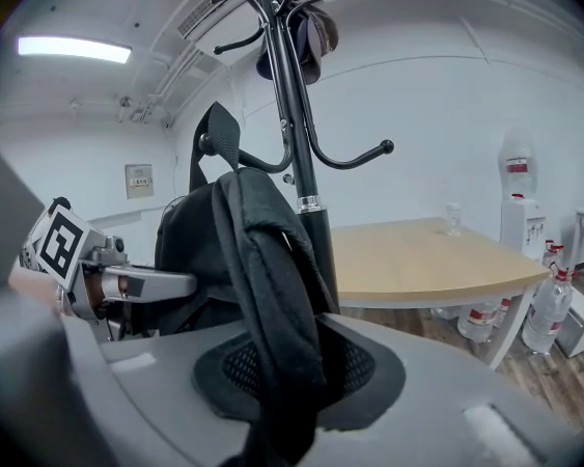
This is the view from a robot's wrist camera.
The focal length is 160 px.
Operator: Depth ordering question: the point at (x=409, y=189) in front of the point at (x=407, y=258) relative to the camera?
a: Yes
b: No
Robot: b
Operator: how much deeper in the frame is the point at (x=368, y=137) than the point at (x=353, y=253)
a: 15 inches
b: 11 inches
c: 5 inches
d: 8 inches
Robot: a
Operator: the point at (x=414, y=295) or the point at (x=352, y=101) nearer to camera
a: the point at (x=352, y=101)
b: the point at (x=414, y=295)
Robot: b
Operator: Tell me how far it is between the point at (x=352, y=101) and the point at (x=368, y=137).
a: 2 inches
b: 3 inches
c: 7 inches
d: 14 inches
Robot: d
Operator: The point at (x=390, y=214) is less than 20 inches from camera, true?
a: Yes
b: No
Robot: b
